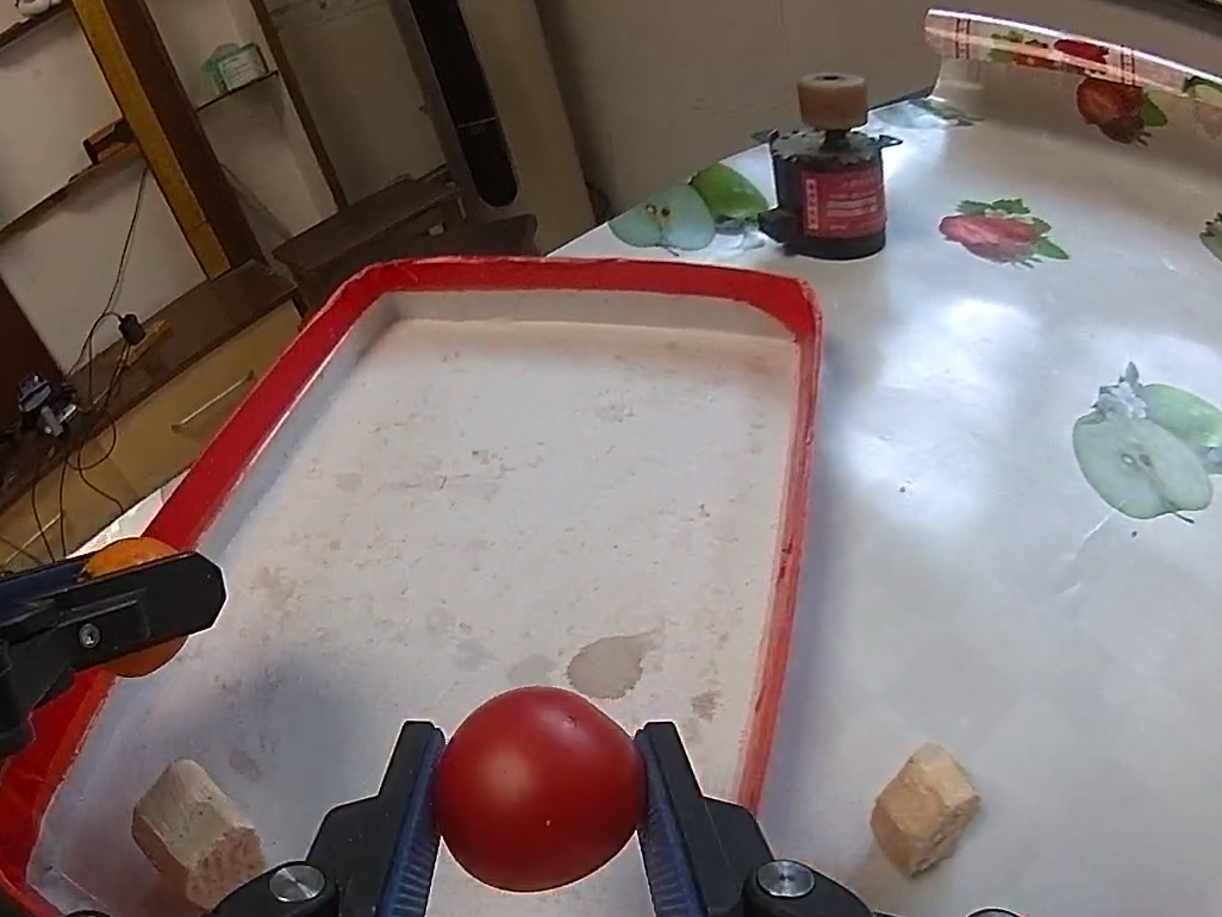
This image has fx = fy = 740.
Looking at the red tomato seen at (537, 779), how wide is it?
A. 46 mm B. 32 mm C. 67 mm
B
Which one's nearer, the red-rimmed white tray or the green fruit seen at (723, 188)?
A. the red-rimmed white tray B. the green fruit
A
